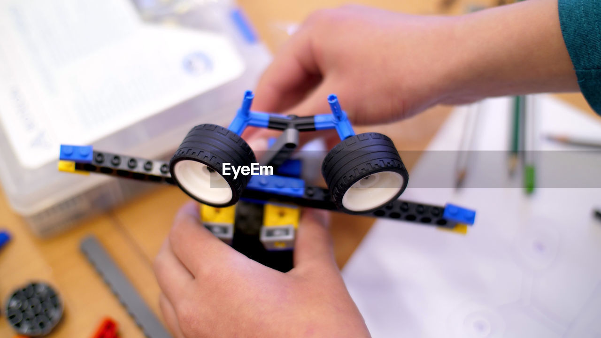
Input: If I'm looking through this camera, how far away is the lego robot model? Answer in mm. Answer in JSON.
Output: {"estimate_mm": 256}
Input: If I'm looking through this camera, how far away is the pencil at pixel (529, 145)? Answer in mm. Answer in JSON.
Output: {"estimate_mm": 384}
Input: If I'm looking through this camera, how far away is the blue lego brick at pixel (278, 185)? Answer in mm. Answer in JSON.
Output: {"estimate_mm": 279}
